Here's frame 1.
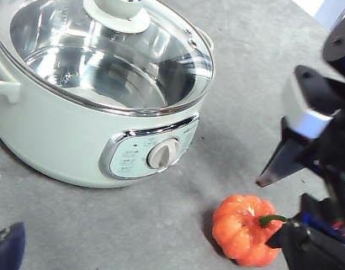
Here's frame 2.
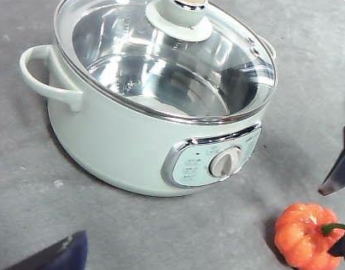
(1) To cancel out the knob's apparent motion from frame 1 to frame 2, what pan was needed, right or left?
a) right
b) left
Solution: a)
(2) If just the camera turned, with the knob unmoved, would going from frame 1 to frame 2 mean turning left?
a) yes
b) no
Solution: a)
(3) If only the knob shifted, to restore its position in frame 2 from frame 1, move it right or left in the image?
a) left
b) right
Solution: b)
